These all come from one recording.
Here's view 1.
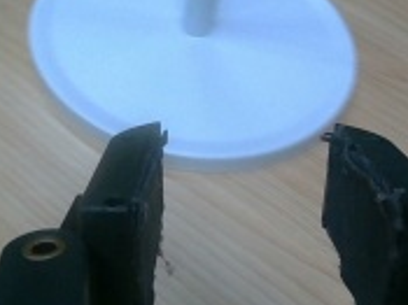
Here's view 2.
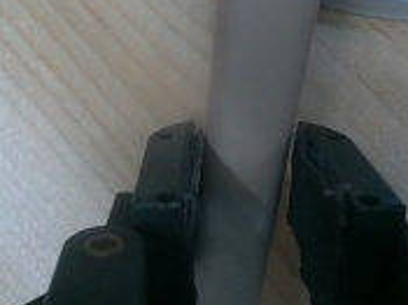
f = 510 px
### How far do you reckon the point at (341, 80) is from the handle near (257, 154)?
approx 4.9 cm

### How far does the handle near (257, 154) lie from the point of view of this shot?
8.7 cm from the camera.

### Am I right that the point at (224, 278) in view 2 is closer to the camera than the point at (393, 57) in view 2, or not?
Yes.

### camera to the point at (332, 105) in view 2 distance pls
I'd estimate 12.4 cm.

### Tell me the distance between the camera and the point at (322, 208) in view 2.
7.9 cm, roughly.

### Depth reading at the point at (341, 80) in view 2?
12.5 cm from the camera.

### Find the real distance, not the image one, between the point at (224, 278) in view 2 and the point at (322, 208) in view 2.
roughly 2.5 cm

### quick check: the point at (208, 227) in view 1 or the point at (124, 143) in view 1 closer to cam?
The nearer one is the point at (124, 143) in view 1.

